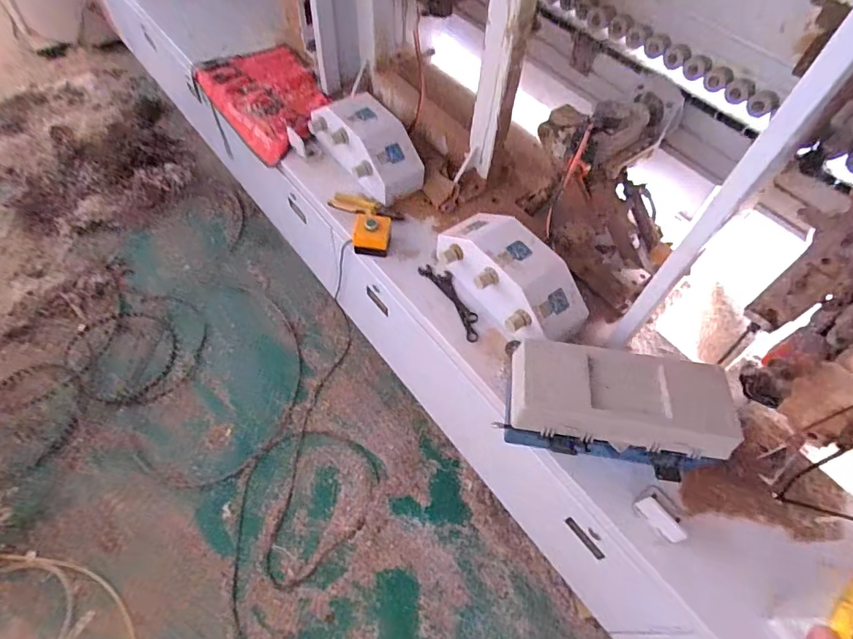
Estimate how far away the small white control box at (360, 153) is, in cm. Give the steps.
Edges: (331, 102), (415, 192)
Real size ≈ 31.1 cm
Size in pixels = √((415 − 331)² + (192 − 102)²) = 123 px
Focal length ≈ 480 px
Depth = focal length × real size / size in pixels = 480 × 31.1 / 123 = 121.4 cm
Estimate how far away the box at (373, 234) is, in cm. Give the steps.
Edges: (371, 213), (371, 255)
Real size ≈ 9.5 cm
Size in pixels = 255 − 213 = 42 px
Depth = focal length × real size / size in pixels = 480 × 9.5 / 42 = 108.6 cm
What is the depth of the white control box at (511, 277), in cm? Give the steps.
Edges: (456, 224), (570, 337)
Real size ≈ 33.7 cm
Size in pixels = √((570 − 456)² + (337 − 224)²) = 161 px
Depth = focal length × real size / size in pixels = 480 × 33.7 / 161 = 100.5 cm
